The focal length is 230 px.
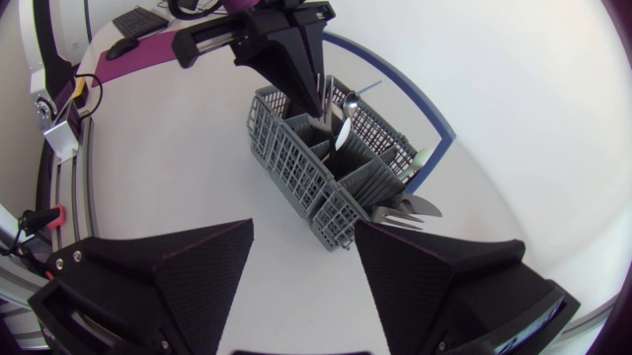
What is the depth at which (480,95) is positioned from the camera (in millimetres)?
499

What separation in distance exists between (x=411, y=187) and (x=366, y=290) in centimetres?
16.0

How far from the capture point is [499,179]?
1.710 ft

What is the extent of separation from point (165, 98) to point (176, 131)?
11.2 cm

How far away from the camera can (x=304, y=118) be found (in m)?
0.29

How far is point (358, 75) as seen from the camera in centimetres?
65.2

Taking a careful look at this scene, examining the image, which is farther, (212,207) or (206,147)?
(206,147)

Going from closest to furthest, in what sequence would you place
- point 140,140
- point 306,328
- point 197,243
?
1. point 197,243
2. point 306,328
3. point 140,140

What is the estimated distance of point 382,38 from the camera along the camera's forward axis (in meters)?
0.69

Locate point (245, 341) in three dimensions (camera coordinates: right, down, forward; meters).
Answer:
(-0.072, 0.206, 0.196)

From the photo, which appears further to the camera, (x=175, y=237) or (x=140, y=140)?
(x=140, y=140)

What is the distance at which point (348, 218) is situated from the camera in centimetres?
22.8

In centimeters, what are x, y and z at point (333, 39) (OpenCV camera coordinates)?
(3.1, -14.8, 23.2)

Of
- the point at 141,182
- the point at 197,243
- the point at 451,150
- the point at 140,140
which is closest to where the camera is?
the point at 197,243

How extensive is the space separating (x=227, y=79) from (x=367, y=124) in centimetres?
33.8

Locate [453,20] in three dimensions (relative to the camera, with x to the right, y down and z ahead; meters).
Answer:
(0.445, -0.444, 0.462)

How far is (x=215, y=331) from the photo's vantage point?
0.07 metres

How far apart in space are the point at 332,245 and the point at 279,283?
8.5cm

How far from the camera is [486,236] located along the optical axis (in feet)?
1.30

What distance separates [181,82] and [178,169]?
0.25 meters

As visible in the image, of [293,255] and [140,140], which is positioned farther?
[140,140]

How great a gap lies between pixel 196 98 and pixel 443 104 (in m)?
0.71

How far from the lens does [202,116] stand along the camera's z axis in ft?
1.26
